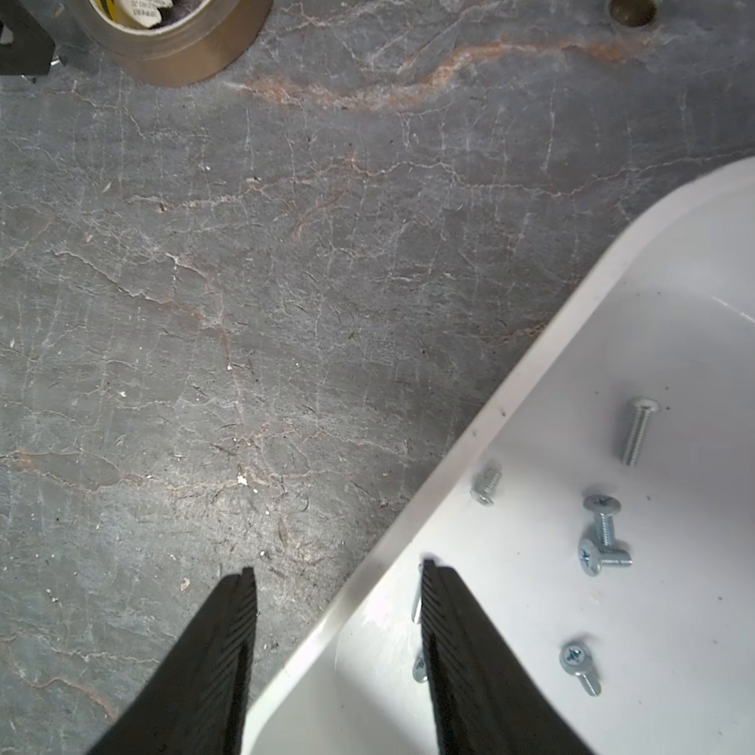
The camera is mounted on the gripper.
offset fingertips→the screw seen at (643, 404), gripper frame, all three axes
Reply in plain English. Should be 11.0 cm to the right, 0.7 cm up and 7.0 cm forward.
